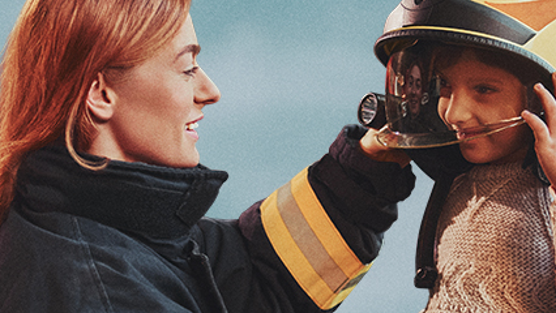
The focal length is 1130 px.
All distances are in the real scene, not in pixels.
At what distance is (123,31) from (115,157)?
0.97 ft

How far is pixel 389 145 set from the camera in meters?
2.84

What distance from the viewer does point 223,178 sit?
8.97 feet

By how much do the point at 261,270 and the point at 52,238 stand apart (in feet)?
2.36

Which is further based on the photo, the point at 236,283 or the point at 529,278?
the point at 236,283

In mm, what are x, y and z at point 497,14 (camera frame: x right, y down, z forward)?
(482, -310, 2517)

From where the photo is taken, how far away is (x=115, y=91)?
2.66m

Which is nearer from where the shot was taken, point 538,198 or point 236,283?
point 538,198

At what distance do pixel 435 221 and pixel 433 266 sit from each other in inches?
4.7

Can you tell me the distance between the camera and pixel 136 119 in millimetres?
2664

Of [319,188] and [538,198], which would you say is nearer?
[538,198]

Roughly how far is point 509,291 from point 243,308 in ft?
2.65

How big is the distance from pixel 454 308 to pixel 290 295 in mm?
592

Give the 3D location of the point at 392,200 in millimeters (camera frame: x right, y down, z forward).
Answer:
(297, 114, 2950)

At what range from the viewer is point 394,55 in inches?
112

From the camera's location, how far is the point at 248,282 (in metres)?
3.05

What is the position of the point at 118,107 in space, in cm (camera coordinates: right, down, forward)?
(-37, -11, 266)

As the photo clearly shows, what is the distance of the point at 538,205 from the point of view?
2.53 meters

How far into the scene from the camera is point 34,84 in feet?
8.82

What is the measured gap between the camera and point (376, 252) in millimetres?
3034

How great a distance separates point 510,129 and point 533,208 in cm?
19
